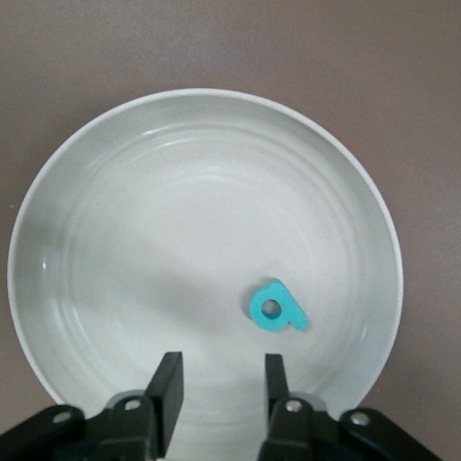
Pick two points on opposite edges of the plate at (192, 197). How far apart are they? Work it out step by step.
Actual size ≈ 19.9 cm
Edges: (37, 174), (378, 375)
Size in pixels = √((378 - 37)² + (375 - 174)²) = 396 px
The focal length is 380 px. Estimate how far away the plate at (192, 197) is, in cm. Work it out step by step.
Distance = focal length · actual size / size in pixels = 380 · 19.9 / 396 = 19.1 cm
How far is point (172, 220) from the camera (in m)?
0.206
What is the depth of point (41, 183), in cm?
18.8
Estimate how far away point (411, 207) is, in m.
0.208
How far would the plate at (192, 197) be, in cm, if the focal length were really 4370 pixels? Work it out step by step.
Distance = focal length · actual size / size in pixels = 4370 · 19.9 / 396 = 219.6 cm
